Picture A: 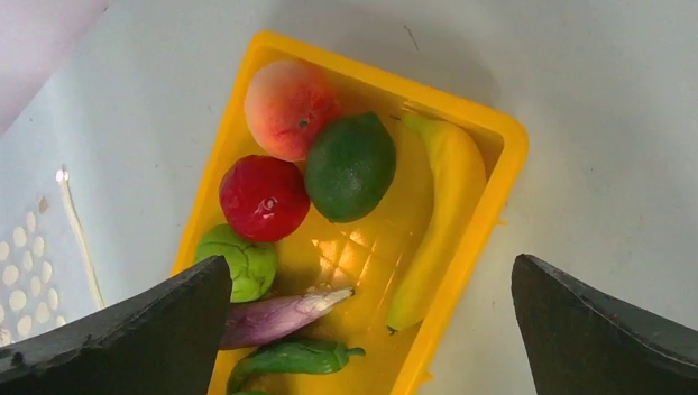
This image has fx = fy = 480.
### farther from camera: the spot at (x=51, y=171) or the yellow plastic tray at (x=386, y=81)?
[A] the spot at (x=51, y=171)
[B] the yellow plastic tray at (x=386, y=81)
[A]

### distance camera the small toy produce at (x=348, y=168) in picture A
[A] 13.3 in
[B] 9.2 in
[A]

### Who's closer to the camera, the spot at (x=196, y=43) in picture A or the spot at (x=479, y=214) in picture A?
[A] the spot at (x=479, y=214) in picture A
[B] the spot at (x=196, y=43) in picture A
[A]

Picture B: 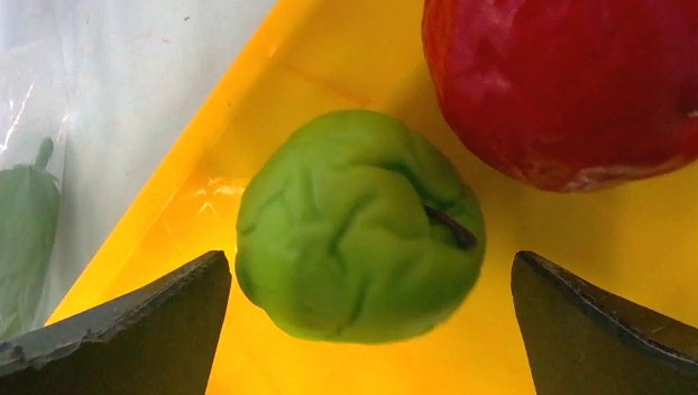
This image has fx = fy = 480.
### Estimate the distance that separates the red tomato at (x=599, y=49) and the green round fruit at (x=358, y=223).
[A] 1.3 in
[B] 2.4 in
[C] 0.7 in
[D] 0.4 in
[B]

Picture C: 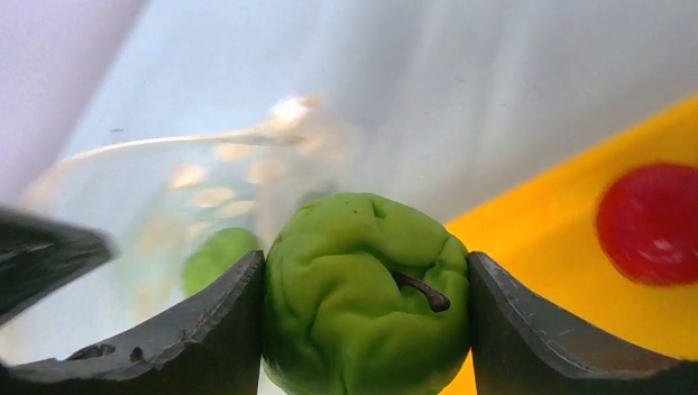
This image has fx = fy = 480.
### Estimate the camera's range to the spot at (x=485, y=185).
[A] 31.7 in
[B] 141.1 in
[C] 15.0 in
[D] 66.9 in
[C]

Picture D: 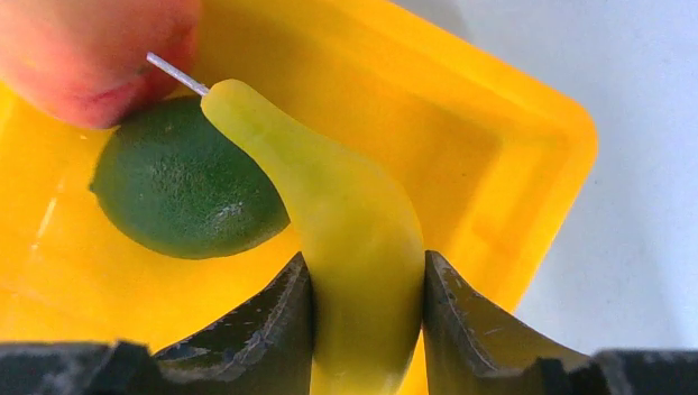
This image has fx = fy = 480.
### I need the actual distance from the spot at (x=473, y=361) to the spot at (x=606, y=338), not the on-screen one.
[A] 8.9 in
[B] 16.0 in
[A]

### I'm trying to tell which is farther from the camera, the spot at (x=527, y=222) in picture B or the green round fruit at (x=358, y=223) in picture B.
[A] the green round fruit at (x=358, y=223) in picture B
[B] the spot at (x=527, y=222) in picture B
[B]

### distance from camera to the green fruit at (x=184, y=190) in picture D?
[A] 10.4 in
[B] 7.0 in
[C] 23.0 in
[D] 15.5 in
[B]

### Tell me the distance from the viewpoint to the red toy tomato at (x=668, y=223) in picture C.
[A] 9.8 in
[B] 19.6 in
[A]

